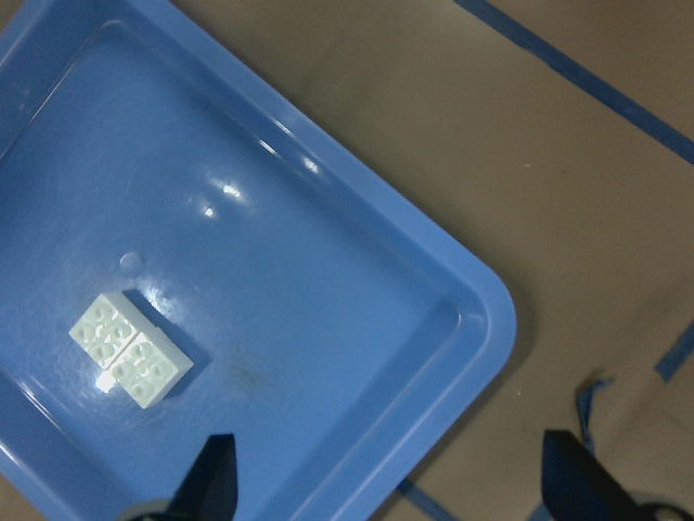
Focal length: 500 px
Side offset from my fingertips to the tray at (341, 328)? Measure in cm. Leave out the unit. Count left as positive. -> +1.8
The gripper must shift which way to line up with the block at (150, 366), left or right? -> left
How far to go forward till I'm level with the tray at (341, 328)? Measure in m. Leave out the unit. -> 0.157
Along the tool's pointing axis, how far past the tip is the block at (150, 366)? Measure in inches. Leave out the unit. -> 6.0
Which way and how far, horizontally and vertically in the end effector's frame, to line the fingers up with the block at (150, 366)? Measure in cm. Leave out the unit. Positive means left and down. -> [+13.7, +2.6]
